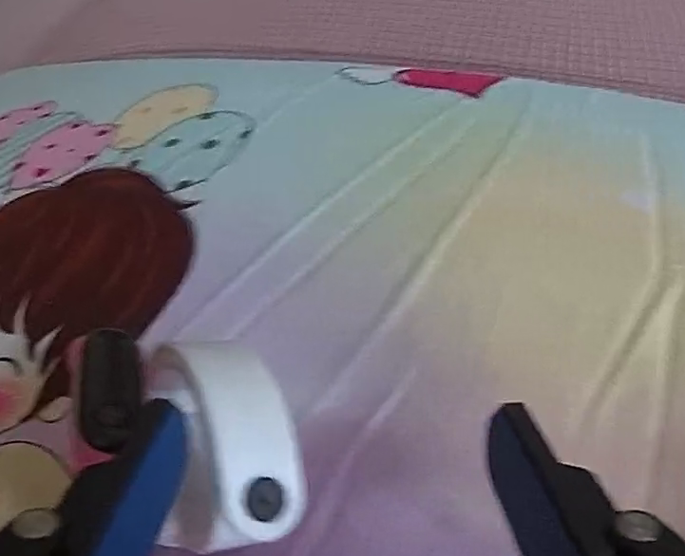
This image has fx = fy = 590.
Am I right that the surface at x=541, y=19 is closer to the camera than the surface at x=185, y=279, or not? Answer: no
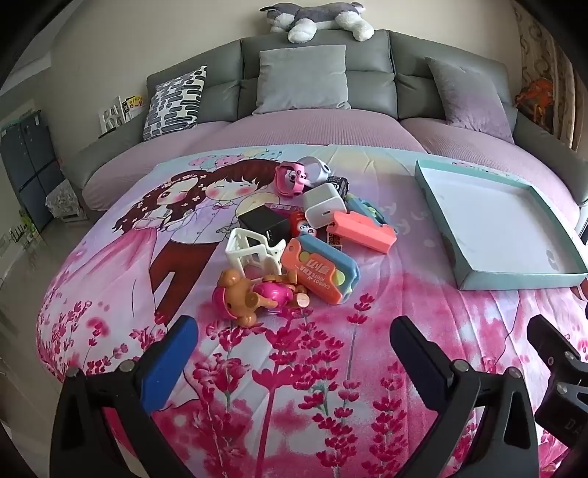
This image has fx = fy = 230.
Am I right that the surface at x=364, y=138 is closer to the camera than the surface at x=306, y=244, or not? Answer: no
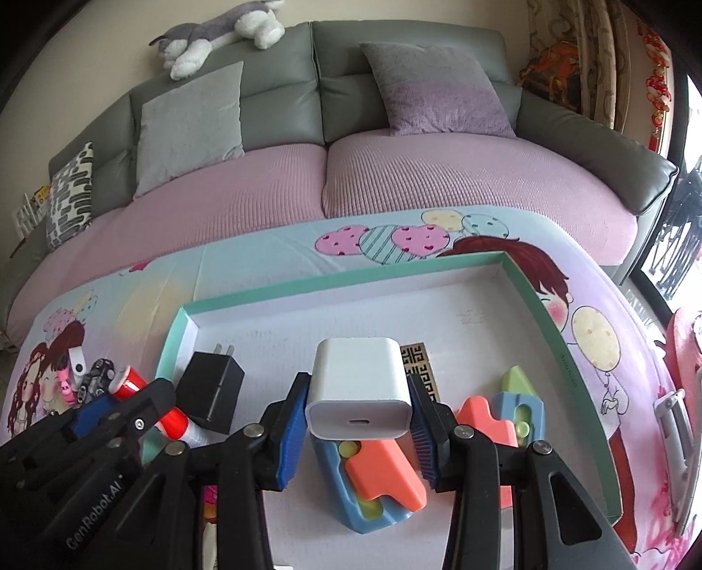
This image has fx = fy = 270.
Am I right that the surface at x=432, y=456 is closer to the camera than the surface at x=434, y=276, or not? Answer: yes
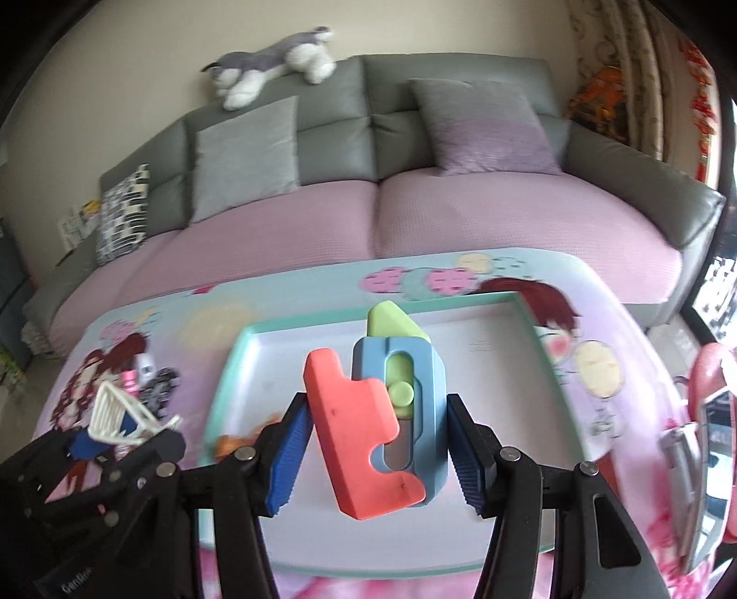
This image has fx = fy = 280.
Am I right that the surface at x=541, y=444 is closer to the camera than the surface at x=398, y=273, or not? Answer: yes
